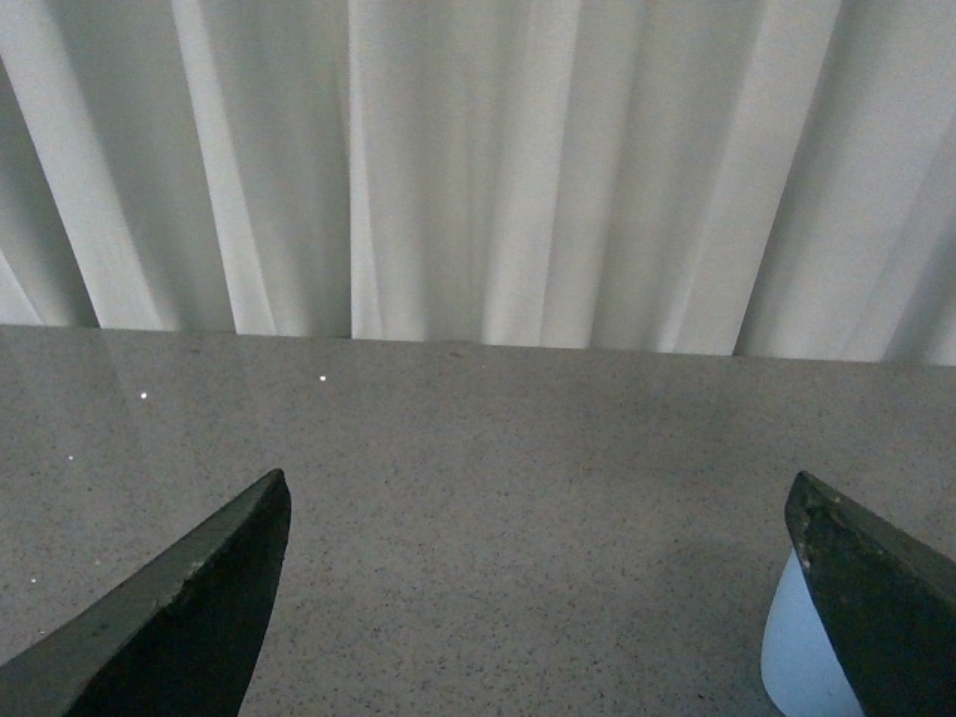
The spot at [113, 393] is zero centimetres above the work surface.
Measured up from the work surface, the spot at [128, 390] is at zero centimetres.
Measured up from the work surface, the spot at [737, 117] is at twenty-six centimetres.
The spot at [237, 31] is thirty-one centimetres above the work surface.
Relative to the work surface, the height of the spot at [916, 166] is twenty-two centimetres.
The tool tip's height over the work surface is twenty-seven centimetres.
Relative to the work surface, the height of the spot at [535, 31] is thirty-two centimetres.
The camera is thirty-four centimetres above the work surface.
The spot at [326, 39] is thirty centimetres above the work surface.
